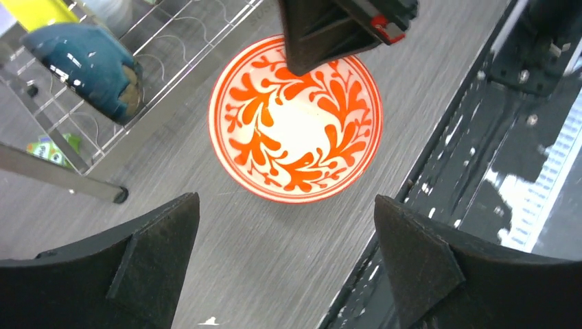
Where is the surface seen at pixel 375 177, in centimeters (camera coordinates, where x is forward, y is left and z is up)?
(34.4, -9.8, -1.3)

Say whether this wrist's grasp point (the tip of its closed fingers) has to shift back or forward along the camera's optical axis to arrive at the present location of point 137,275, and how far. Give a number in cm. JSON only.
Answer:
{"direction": "back", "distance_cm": 6.0}

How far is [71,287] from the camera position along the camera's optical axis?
0.206 ft

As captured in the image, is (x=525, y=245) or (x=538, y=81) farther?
(x=538, y=81)

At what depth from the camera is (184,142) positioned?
39.9cm

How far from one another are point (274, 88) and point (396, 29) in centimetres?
11.0

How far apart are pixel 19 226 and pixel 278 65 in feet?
1.42

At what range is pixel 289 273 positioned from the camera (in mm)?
327

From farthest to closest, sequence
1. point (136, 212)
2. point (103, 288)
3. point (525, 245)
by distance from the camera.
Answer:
1. point (136, 212)
2. point (525, 245)
3. point (103, 288)

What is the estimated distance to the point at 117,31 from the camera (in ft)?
1.28

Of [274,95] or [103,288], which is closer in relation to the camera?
[103,288]

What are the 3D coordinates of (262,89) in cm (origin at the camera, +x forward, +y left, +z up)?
(22.9, 2.2, 5.9)

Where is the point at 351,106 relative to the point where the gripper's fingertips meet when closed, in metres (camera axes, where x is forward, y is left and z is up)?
(0.069, -0.047, 0.062)

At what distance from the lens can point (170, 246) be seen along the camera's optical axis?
113mm

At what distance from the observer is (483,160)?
32.8cm

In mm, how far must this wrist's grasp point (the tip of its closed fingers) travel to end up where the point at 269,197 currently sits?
40

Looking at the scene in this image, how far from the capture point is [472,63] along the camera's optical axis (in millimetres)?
368

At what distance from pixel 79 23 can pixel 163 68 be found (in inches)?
5.44

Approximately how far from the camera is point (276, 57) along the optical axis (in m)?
0.21

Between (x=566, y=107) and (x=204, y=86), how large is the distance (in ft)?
1.46

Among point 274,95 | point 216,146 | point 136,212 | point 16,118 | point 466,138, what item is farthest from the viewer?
point 16,118

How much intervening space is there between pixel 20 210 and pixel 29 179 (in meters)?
0.04

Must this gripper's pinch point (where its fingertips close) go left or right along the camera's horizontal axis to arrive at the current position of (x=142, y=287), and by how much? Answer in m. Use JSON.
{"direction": "left", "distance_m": 0.044}

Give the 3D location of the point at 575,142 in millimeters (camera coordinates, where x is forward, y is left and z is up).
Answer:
(318, -308, 26)

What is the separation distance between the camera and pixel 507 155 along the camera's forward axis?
0.33 meters

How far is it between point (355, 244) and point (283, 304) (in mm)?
102

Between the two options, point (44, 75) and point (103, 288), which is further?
point (44, 75)
